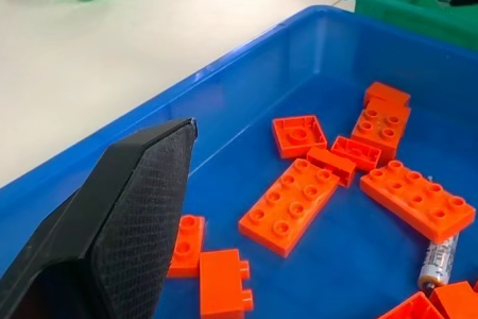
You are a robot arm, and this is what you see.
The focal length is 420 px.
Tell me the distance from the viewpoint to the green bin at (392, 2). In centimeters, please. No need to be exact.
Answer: 32 cm.
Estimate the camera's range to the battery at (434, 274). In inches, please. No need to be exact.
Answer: 8 in.
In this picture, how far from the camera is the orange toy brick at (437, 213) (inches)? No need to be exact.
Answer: 9 in.
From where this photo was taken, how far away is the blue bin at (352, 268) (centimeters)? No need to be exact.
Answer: 21 cm.
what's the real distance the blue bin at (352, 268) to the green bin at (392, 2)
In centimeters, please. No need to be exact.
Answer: 20 cm.
